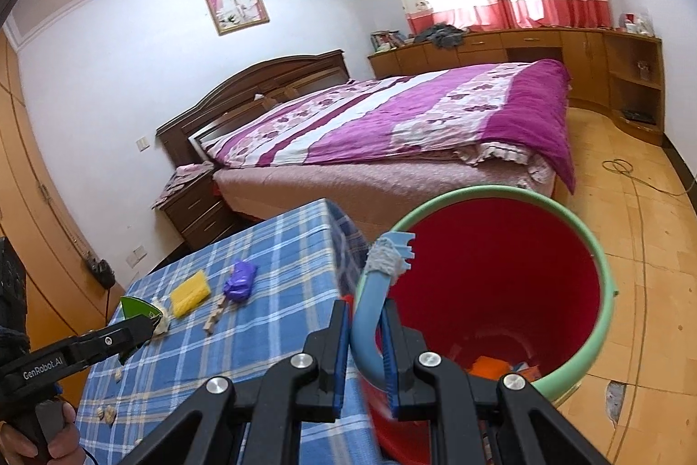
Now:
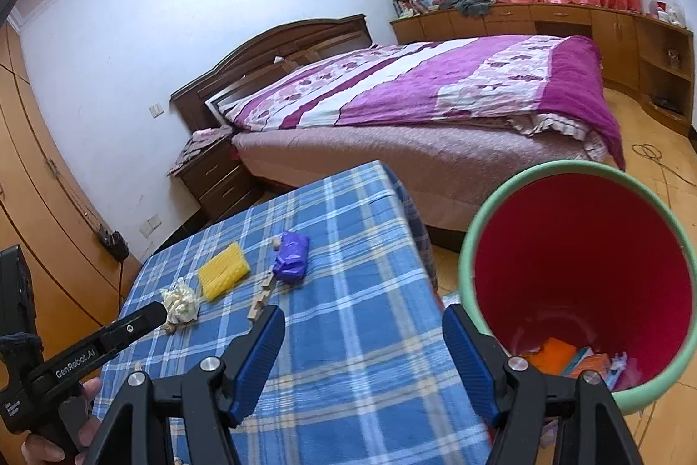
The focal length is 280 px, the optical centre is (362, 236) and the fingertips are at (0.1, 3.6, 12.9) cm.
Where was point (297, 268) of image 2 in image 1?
[242, 290]
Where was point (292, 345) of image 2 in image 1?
[233, 349]
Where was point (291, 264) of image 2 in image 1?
[238, 286]
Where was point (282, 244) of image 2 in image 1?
[234, 271]
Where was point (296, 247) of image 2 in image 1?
[243, 273]
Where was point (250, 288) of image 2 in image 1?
[209, 307]
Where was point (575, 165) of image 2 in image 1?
[485, 190]
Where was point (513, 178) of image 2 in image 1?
[426, 204]
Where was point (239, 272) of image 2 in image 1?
[201, 294]
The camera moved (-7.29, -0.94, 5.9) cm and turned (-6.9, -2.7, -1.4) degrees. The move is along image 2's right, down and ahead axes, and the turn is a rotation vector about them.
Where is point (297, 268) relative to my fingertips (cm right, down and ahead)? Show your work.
Same point in image 1: (242, 290)
Lens distortion: too large to triangulate
Depth by eye ≈ 29.6 cm
Right of the camera ≈ -7.1 cm
Down from the camera ≈ 3.4 cm
From the fingertips = (right, down, depth) − fingertips = (-7.1, 3.4, 29.6) − (0.1, 3.6, 12.9) = (-7.2, -0.2, 16.7) cm
Would closing now pinch that exact spot? no
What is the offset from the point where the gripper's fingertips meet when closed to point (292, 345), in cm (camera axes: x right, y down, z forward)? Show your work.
Same point in image 1: (233, 349)
Lens distortion: too large to triangulate
Depth by eye ≈ 24.2 cm
Right of the camera ≈ -6.6 cm
Down from the camera ≈ 10.1 cm
From the fingertips = (right, down, depth) − fingertips = (-6.6, 10.1, 24.2) − (0.1, 3.6, 12.9) = (-6.7, 6.5, 11.3) cm
Would closing now pinch that exact spot? no
